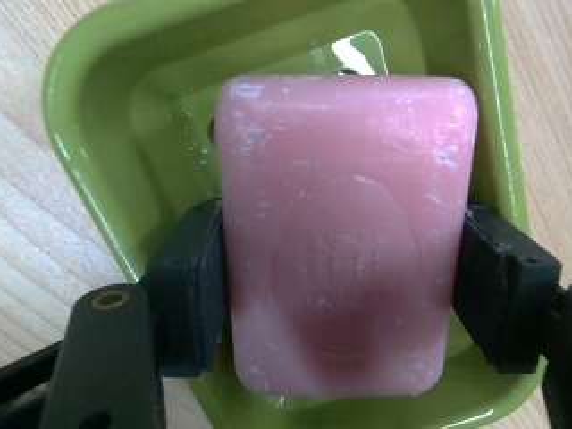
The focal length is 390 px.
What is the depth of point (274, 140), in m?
0.070
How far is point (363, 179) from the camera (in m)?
0.072
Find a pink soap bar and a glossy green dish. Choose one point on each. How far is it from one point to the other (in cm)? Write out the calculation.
Pink soap bar: at (344, 147), depth ≈ 7.0 cm
Glossy green dish: at (145, 59), depth ≈ 8.4 cm
Difference in the image plane ≈ 4.7 cm
Depth difference = 8.4 - 7.0 = 1.4 cm
Total distance = √(difference in the image plane² + depth difference²) = √(4.7² + 1.4²) = 4.9 cm
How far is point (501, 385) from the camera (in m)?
0.105
